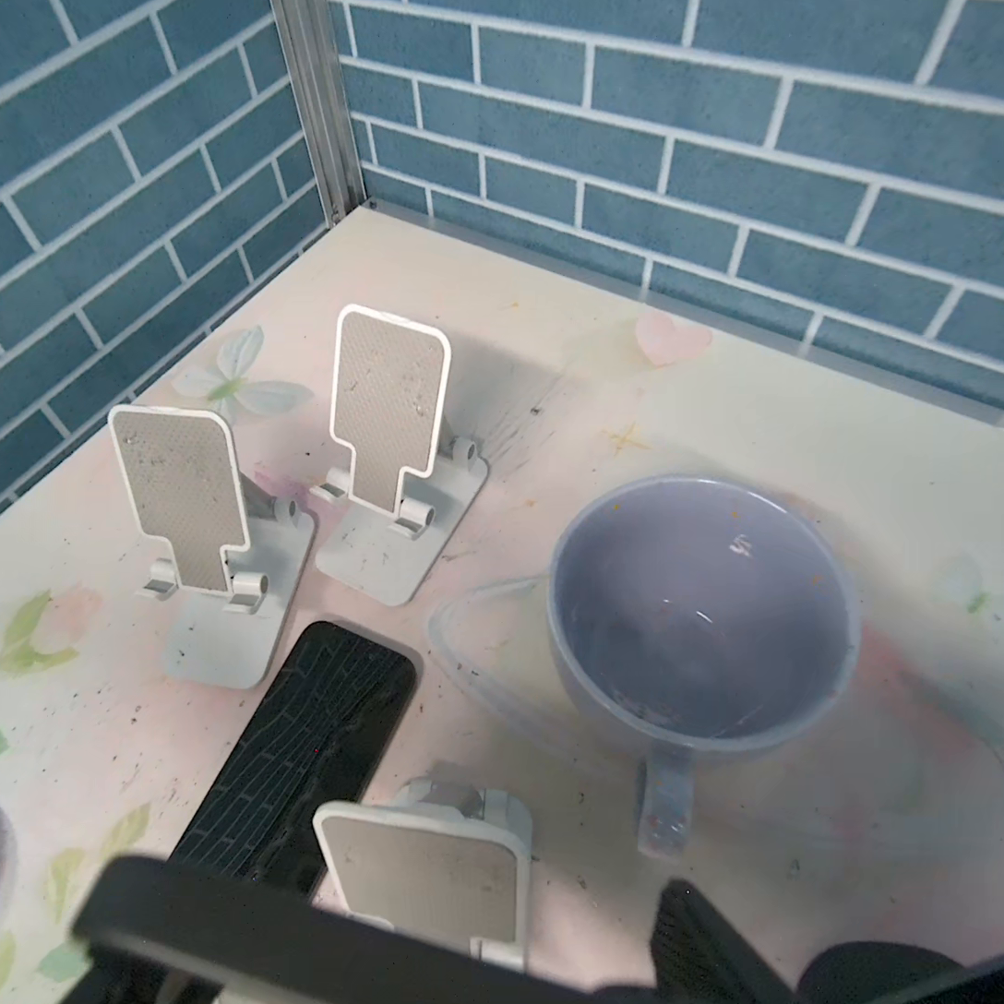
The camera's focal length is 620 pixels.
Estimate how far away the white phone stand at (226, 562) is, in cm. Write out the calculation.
Physical size ≈ 14.7 cm
Edges: (200, 411), (249, 686)
Size in pixels = √((249 - 200)² + (686 - 411)²) = 279 px
Depth = focal length × physical size / size in pixels = 620 × 14.7 / 279 = 32.7 cm
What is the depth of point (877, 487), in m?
0.359
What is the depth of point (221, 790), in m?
0.316
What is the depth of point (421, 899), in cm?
19.6
